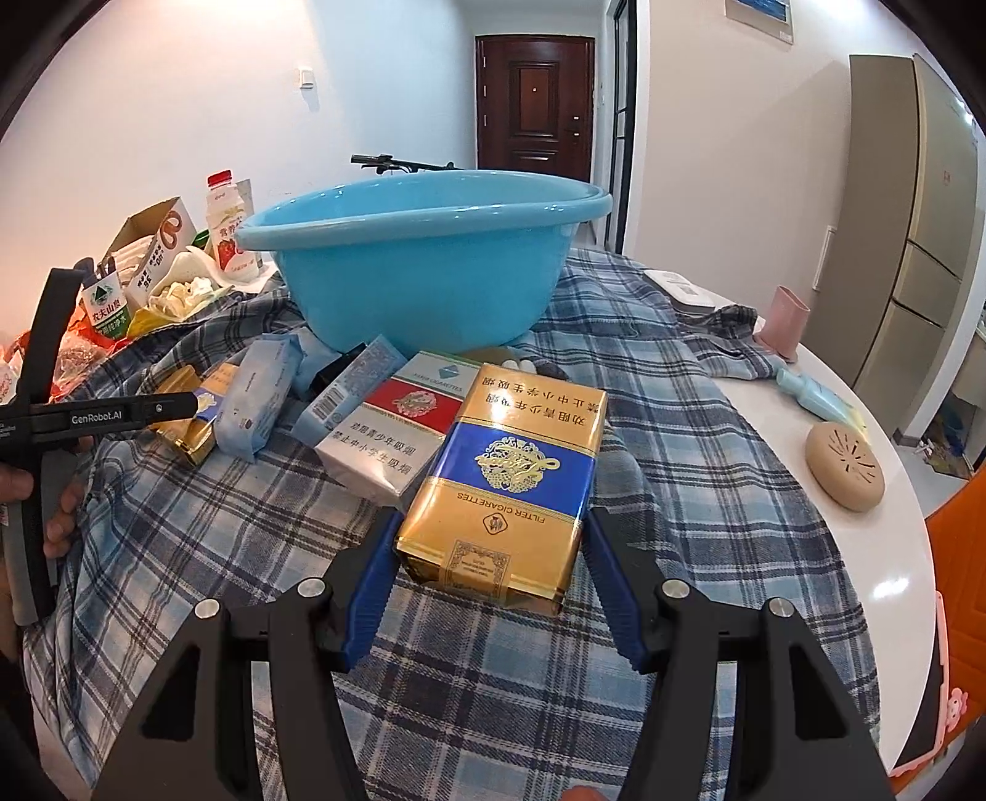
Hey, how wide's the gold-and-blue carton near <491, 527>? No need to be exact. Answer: about 5 centimetres
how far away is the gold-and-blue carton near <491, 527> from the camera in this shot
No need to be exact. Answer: about 11 centimetres
